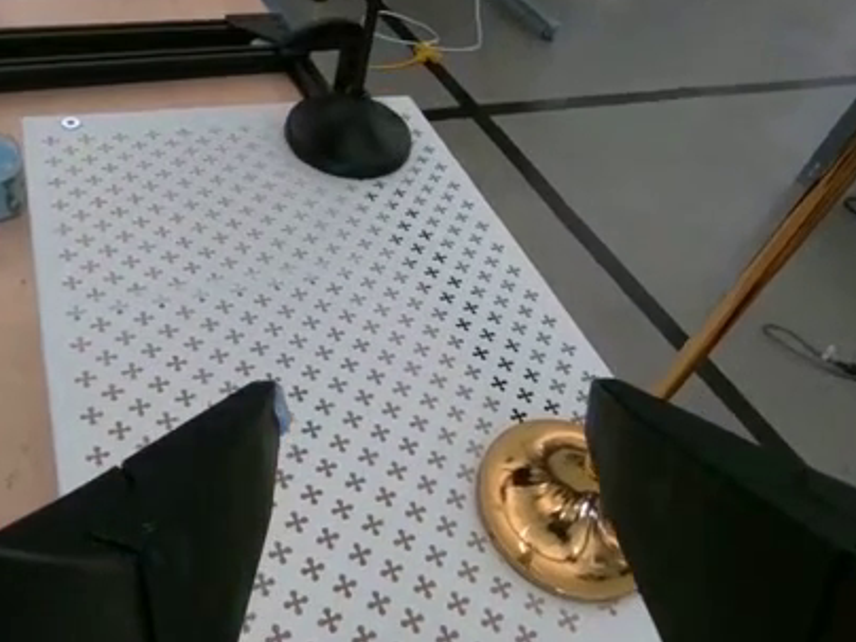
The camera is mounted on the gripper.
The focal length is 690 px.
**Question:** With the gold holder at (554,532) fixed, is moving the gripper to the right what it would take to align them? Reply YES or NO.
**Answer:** YES.

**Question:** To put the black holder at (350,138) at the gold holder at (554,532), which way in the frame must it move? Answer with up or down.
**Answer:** Down.

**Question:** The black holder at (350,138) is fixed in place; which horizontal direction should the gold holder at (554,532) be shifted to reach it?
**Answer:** Left.

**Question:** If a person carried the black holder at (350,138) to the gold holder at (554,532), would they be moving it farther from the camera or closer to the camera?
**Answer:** Closer.

